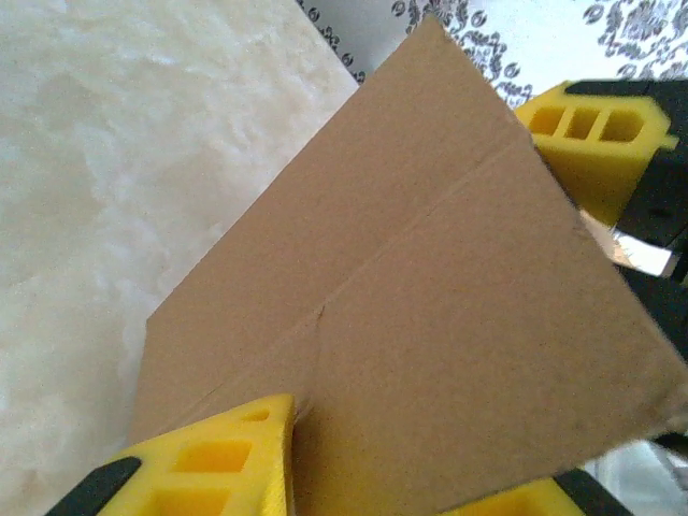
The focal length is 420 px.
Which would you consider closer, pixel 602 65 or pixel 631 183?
pixel 631 183

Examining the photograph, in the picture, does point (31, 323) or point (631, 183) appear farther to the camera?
point (31, 323)

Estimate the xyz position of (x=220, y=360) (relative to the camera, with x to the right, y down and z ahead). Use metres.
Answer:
(-0.036, 0.031, 0.131)

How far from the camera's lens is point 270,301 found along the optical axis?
121 mm

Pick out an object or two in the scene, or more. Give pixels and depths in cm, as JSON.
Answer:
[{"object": "cardboard panel", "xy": [409, 301], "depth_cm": 8.0}]

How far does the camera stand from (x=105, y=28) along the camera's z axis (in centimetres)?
24.4

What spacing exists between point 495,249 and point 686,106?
9.1 cm

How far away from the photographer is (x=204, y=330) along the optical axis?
14.8 cm

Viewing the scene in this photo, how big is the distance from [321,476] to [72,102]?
0.746 feet

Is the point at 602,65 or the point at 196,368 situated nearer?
the point at 196,368

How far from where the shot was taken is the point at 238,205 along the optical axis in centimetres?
26.3

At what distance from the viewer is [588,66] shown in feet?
1.253

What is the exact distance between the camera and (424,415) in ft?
0.223

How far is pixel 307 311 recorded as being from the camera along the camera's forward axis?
10.5 centimetres

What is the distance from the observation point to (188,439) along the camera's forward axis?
7.0cm

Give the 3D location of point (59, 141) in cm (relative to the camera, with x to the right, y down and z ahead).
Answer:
(-13.6, -5.9, 20.5)

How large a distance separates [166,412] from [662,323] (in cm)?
15.1
